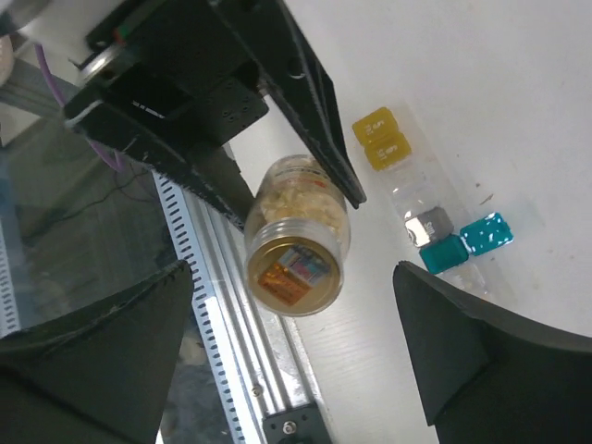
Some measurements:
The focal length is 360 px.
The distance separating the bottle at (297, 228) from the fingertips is 2.1 cm.
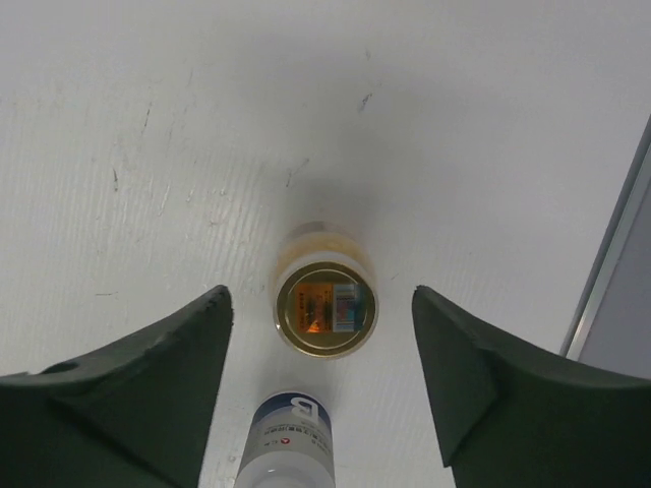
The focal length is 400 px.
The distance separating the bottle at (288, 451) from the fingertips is 9.4 cm.
